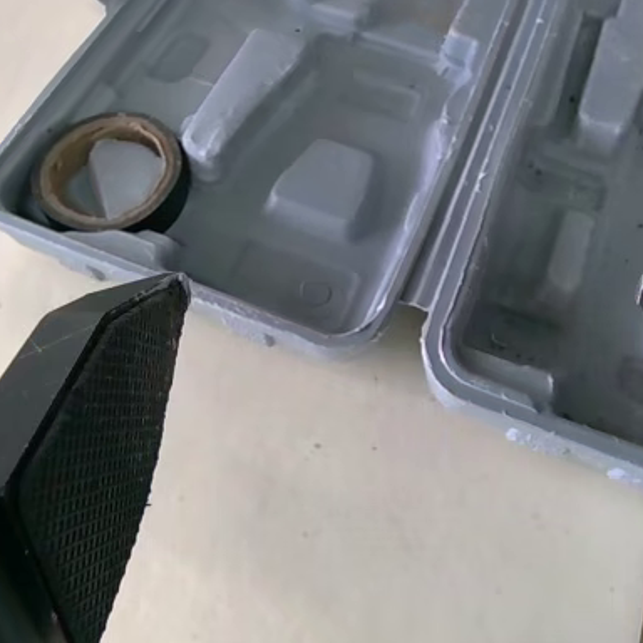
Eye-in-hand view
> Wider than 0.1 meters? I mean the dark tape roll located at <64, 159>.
Nope
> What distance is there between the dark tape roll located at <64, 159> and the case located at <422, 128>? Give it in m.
0.107 meters
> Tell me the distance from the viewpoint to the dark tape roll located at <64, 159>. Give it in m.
0.191 meters
